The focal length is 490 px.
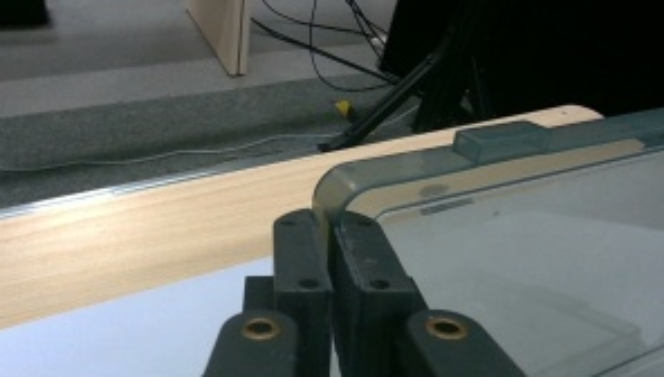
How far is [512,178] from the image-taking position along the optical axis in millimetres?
158

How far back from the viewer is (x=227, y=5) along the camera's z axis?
1.530 metres

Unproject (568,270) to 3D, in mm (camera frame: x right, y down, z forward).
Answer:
(91, 32, 196)

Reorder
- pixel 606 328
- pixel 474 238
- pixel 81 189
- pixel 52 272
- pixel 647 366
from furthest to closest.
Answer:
pixel 81 189, pixel 52 272, pixel 647 366, pixel 606 328, pixel 474 238

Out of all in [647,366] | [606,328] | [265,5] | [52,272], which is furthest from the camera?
[265,5]

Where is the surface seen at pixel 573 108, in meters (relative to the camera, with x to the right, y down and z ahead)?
(0.245, -0.081, 0.529)

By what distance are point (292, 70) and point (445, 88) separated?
23.43 inches

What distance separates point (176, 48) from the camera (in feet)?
5.588

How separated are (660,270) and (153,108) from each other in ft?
4.633

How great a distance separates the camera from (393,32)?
1.409 meters

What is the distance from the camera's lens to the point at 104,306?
23.9cm

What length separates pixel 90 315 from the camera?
233 mm

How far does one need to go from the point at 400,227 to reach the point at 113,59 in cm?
168.1

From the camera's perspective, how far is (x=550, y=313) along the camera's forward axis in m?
0.200

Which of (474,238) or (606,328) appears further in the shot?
(606,328)

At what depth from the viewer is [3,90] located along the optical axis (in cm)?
135.0

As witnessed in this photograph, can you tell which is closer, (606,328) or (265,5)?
(606,328)

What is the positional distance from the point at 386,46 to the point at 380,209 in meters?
1.393

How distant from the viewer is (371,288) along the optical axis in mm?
77

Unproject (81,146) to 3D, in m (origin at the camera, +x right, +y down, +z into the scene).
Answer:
(-0.667, -0.112, 1.245)

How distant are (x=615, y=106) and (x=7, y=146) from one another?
1.406m

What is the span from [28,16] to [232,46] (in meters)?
0.756
